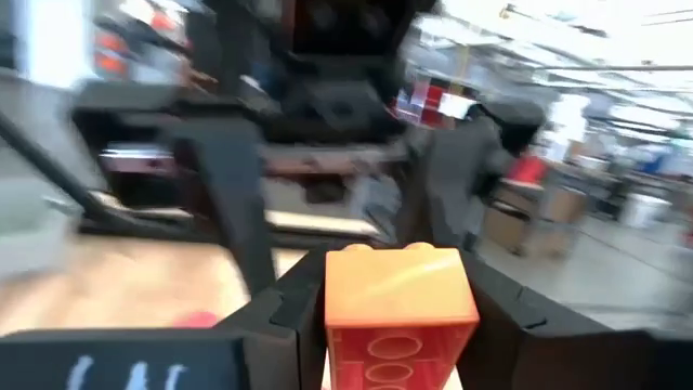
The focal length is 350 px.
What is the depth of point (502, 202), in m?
3.690
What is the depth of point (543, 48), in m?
4.323
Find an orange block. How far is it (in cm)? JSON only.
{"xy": [401, 308], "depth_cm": 7.3}
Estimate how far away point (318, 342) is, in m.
0.078
